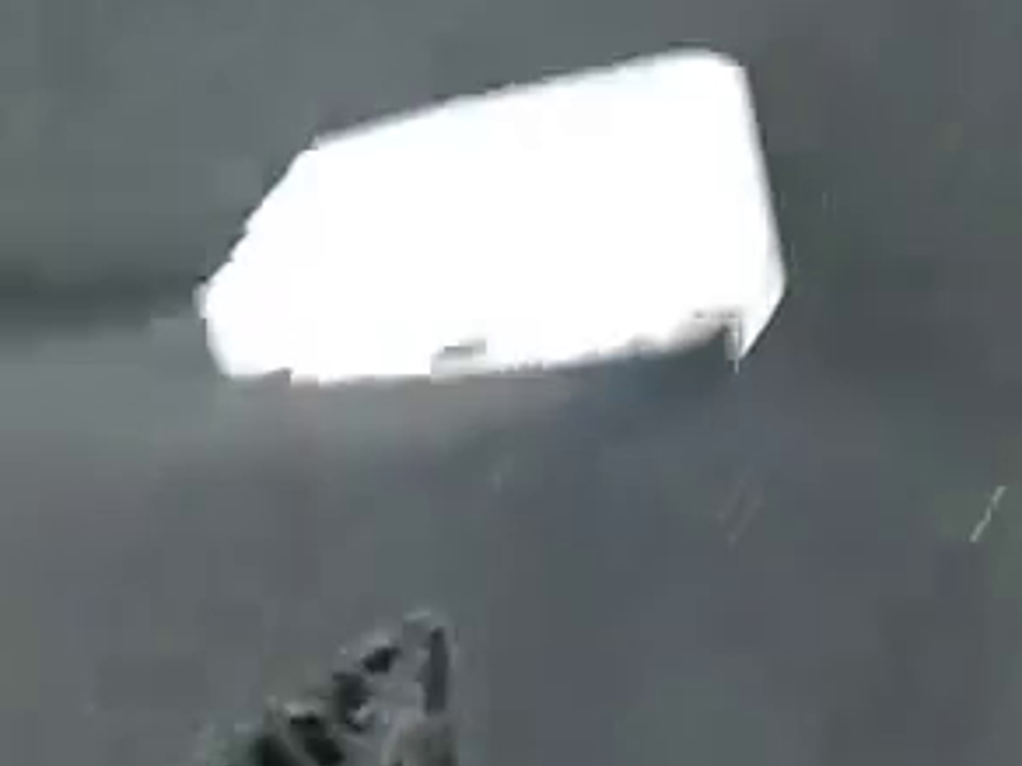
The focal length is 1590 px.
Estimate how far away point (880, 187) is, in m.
0.192
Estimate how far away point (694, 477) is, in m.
0.199
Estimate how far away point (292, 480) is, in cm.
19.1
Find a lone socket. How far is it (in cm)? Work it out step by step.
Pixel: (495, 225)
Edge pixels: (242, 233), (773, 200)
Apparent size = sqrt((773 - 242)^2 + (233 - 200)^2) = 532 px
True size ≈ 6.1 cm
Distance from the camera = focal length * true size / apparent size = 1590 * 6.1 / 532 = 18.2 cm
